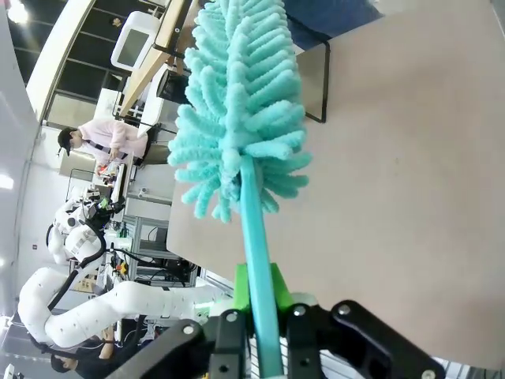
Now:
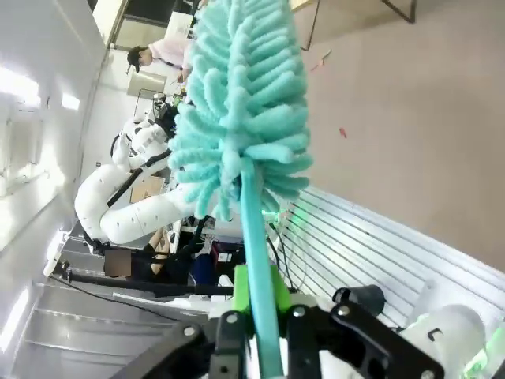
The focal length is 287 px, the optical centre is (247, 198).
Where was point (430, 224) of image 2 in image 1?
hidden
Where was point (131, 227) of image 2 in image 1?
[74, 332]
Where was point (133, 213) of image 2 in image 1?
[74, 318]
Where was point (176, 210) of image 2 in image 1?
[114, 312]
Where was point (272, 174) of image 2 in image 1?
moved
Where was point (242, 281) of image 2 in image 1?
on the gripper
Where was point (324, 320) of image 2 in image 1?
on the gripper
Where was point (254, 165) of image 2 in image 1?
moved
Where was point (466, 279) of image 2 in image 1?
hidden
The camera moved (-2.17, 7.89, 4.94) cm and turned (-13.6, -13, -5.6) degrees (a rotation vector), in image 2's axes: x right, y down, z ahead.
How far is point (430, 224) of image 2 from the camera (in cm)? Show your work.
In image 1: hidden, so can't triangulate
Estimated depth ≈ 41.9 cm
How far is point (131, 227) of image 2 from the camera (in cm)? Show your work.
In image 1: (74, 332)
Lens distortion: too large to triangulate
Estimated depth ≈ 81.7 cm
